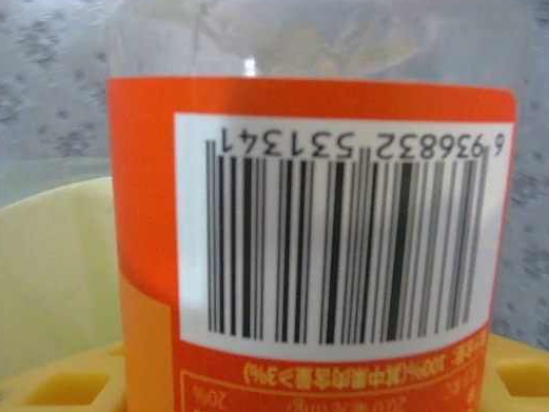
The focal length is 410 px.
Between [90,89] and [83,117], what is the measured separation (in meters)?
0.038

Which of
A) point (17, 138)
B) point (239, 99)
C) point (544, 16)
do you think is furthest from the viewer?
point (17, 138)

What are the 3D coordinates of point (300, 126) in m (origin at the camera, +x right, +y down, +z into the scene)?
(0.003, -0.009, 0.047)

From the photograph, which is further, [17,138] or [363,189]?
[17,138]

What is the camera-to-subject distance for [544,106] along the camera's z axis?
16.59 inches

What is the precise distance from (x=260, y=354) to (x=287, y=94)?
32 millimetres

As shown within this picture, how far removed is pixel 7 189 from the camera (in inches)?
12.76

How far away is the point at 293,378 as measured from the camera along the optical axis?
52 mm

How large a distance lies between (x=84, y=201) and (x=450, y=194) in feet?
1.156

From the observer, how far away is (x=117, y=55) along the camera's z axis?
0.450 m

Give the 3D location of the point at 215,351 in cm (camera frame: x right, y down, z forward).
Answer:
(-0.7, 1.8, 5.3)

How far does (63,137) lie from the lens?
1.666 ft

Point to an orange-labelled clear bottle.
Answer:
[312,211]

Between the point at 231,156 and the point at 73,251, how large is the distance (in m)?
0.367

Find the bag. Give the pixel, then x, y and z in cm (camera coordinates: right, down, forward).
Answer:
(27,274), at (-20.1, 5.6, 34.4)

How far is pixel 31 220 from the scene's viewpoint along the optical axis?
1.092ft

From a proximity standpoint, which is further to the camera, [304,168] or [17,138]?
[17,138]

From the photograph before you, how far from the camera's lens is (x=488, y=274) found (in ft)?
0.188

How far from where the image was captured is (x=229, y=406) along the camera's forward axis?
0.176 ft
